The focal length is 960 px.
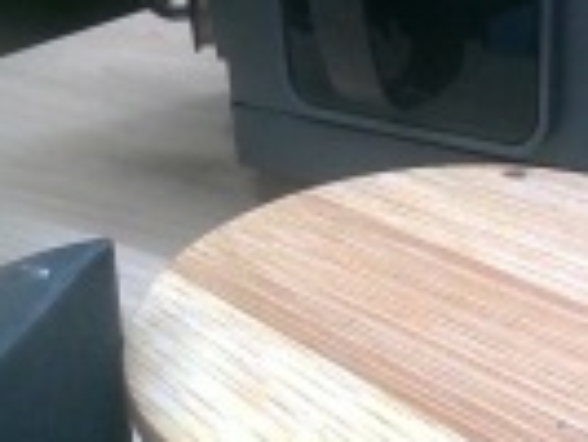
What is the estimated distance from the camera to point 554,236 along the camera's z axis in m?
0.13

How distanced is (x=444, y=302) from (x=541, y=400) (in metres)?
0.02

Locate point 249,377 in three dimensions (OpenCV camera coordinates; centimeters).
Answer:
(-0.4, 1.7, 10.4)

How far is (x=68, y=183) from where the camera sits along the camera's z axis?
0.39m

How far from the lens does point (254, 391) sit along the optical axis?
107 mm

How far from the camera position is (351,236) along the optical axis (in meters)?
0.14

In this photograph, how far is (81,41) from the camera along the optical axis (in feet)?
1.87

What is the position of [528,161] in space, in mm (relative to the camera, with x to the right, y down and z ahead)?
(69, -17, 276)

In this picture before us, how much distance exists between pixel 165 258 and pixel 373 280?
0.689ft

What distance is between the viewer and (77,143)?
42.9 cm

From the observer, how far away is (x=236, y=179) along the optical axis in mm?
380

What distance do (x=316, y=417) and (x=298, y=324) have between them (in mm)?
18

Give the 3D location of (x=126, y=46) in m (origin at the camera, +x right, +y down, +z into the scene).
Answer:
(-0.091, -0.098, 0.558)

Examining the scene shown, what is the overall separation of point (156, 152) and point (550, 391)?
328mm

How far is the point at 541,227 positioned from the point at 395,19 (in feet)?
0.51

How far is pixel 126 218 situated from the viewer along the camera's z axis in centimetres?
35.9

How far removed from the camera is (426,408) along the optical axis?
10.0 cm

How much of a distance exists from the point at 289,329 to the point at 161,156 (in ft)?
0.97
